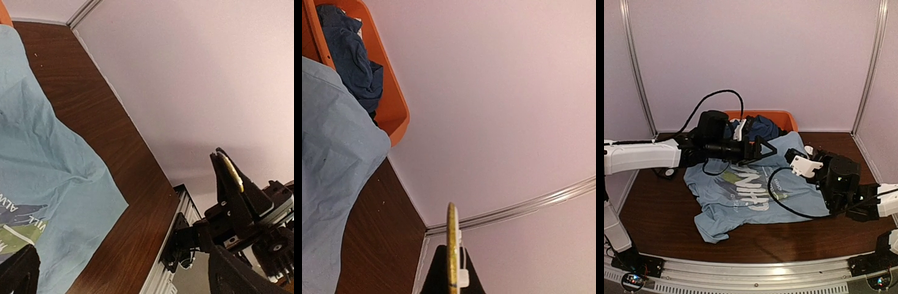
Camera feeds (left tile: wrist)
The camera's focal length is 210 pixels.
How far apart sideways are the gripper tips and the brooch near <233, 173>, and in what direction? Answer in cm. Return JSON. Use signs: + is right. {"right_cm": 10.2}
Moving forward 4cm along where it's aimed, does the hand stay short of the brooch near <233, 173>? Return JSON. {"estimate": true}
